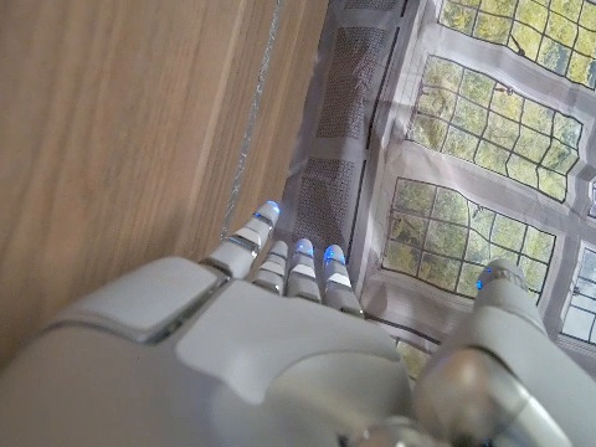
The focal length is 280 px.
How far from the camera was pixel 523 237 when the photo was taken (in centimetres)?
47.8

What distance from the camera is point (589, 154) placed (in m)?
0.49

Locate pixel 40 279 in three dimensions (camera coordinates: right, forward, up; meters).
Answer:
(-0.103, 0.127, -0.022)

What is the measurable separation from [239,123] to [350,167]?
0.29 m

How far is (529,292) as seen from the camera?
1.568 feet

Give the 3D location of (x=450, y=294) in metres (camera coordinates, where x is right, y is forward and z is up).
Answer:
(0.274, 0.458, -0.118)

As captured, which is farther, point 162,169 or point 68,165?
point 162,169

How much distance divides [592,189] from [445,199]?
346mm

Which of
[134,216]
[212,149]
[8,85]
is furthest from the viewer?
[212,149]

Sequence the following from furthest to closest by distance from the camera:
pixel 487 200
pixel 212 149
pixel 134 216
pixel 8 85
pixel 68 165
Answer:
pixel 487 200 → pixel 212 149 → pixel 134 216 → pixel 68 165 → pixel 8 85

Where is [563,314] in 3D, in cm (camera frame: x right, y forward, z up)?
(52.7, 47.6, -16.7)

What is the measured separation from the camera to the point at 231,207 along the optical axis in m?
0.32

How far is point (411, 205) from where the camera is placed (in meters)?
0.48

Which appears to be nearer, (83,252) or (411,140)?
(83,252)

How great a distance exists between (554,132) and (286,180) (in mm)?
542

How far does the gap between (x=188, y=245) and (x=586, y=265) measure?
707mm

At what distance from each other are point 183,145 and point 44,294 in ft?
0.36

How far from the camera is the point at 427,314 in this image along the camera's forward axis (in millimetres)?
487

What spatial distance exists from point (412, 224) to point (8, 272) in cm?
48.7

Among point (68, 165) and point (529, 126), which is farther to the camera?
point (529, 126)

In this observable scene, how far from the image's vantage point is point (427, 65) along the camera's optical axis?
0.50 meters

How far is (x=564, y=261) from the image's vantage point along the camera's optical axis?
0.48 meters

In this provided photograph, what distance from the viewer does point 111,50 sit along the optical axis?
134 millimetres
